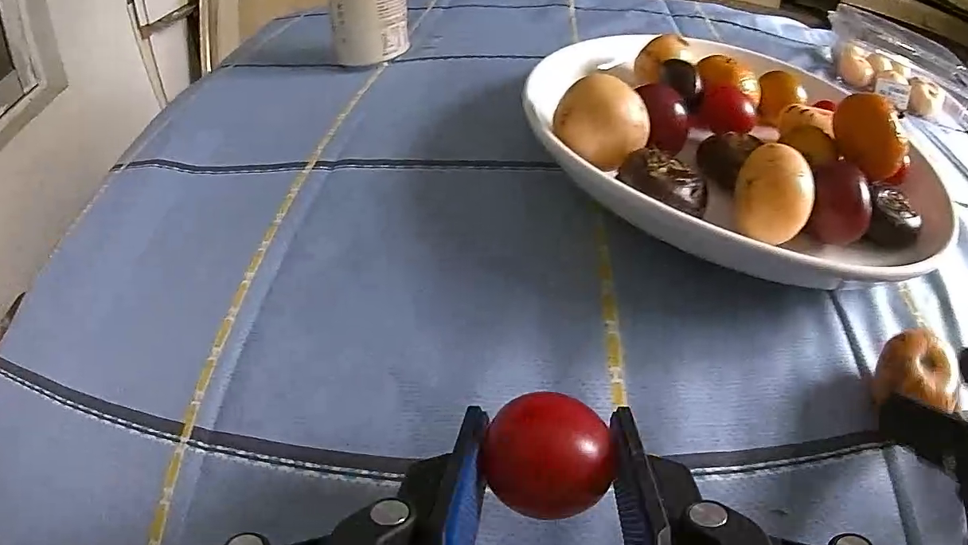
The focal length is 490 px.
In a NumPy image array indexed as img[row, col] with row 0 at the top, is the row index of the red round fruit at (545, 450) larger than that of the speckled orange fruit at (868, 130)?
Options: no | yes
yes
To get the red round fruit at (545, 450) sliding away from the speckled orange fruit at (868, 130), which side of it do I hit, left or right, camera view?
Options: left | right
right
With focus locked on the speckled orange fruit at (868, 130), does the red round fruit at (545, 450) sit behind the focus or in front of the focus?
Options: in front of the focus | behind the focus
in front of the focus
To crop this photo so the speckled orange fruit at (868, 130) stays in but the red round fruit at (545, 450) is cut off, which side should I trim from, right or left?
Options: right | left
left
To touch the red round fruit at (545, 450), would the camera have to travel farther than the speckled orange fruit at (868, 130) is from it?
Options: no | yes
no
